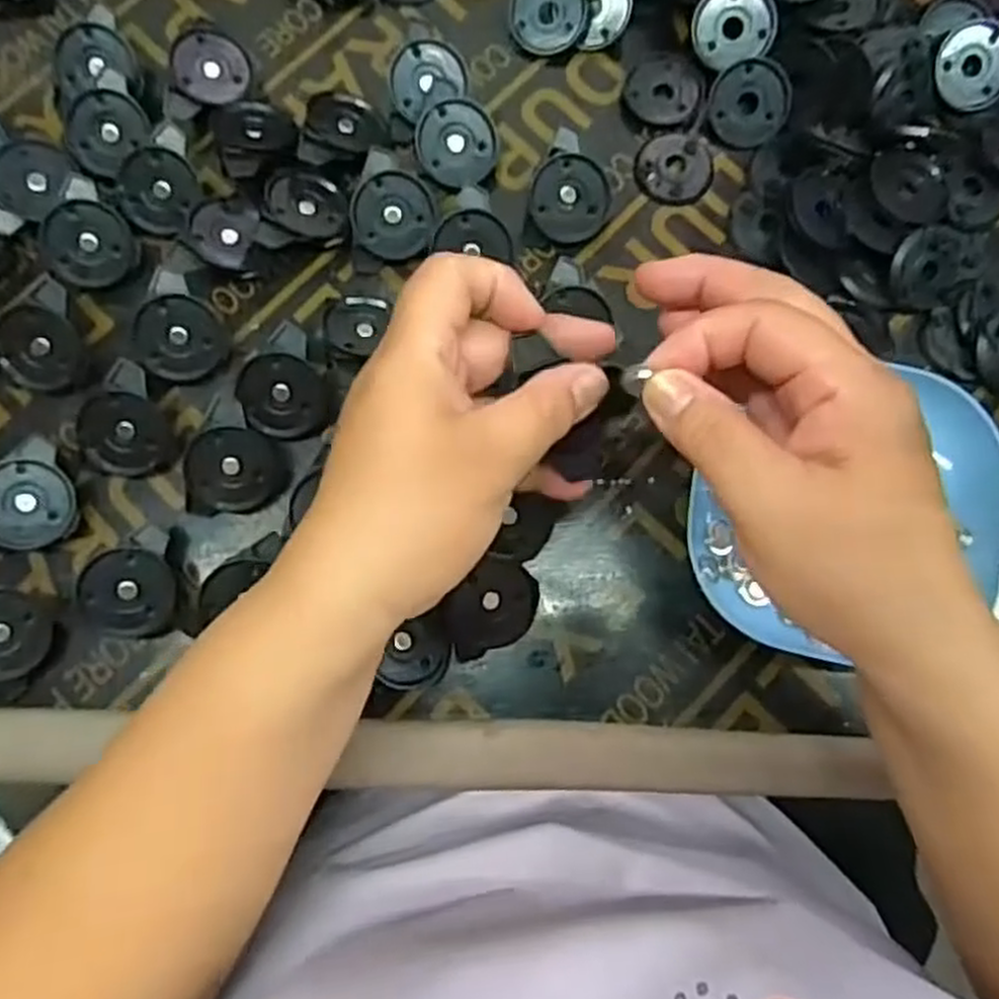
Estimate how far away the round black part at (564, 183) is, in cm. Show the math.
Opposite edges: (567, 131), (567, 251)
Physical size: about 6.2 cm
Size in the image = 251 - 131 = 120 px
Focal length: about 790 px
Distance = focal length * physical size / size in the image = 790 * 6.2 / 120 = 40.8 cm
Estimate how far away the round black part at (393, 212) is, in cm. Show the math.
Opposite edges: (393, 170), (393, 264)
Physical size: about 4.9 cm
Size in the image = 264 - 170 = 94 px
Distance = focal length * physical size / size in the image = 790 * 4.9 / 94 = 41.2 cm
